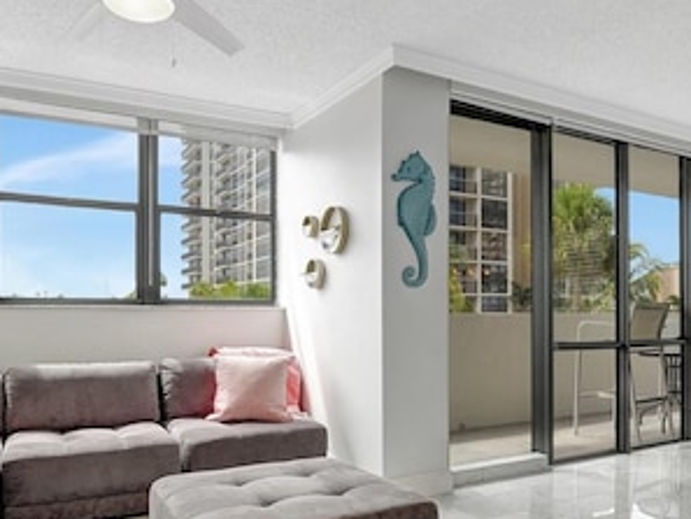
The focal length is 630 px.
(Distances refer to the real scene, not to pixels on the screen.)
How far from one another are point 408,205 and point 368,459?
58.9 inches

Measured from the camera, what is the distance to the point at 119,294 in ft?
14.6

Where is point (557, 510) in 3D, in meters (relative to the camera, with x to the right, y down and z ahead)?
(1.17, 1.39, 3.35)

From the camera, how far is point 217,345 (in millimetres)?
4536

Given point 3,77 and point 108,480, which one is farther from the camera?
point 3,77

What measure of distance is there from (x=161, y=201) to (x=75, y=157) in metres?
0.61

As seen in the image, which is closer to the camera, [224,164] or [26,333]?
[26,333]

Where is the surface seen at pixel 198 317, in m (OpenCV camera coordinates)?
(-1.03, 0.42, 4.52)

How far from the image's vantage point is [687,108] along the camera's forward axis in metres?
4.48

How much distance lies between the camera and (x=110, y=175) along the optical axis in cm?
449

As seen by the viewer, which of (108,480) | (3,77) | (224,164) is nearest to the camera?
(108,480)

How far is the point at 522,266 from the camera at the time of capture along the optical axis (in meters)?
5.05

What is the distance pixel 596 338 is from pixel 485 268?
1.09 m

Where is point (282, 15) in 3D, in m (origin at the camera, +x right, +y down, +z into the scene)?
(-0.29, -1.17, 3.15)

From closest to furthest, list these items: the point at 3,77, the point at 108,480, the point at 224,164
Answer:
1. the point at 108,480
2. the point at 3,77
3. the point at 224,164

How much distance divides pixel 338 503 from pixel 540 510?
5.45 ft

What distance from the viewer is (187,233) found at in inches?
184

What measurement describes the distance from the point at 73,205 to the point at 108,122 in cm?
60

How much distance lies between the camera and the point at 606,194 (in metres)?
4.73

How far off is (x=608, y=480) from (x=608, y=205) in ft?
6.64

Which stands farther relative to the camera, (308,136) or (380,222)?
(308,136)

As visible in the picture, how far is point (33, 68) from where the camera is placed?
3.95 meters

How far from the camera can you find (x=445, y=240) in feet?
12.5
